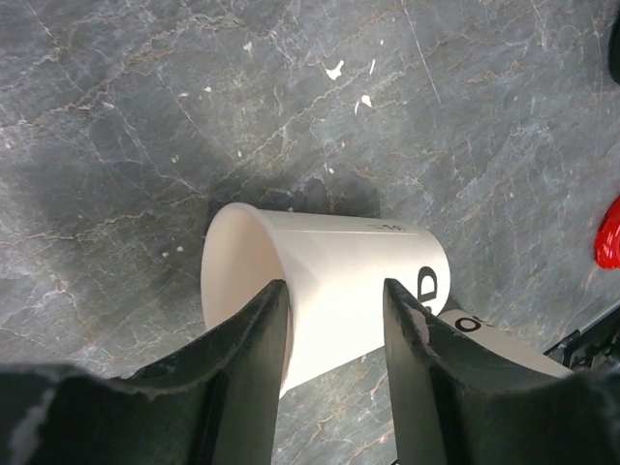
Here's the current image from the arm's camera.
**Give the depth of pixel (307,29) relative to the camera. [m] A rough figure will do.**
0.20 meters

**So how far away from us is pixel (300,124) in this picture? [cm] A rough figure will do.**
22 centimeters

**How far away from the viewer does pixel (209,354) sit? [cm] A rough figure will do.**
8 centimeters

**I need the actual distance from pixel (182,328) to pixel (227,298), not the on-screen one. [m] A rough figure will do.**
0.04 meters

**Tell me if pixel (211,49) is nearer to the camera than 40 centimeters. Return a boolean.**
true

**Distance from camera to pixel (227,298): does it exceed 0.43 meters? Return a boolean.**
false

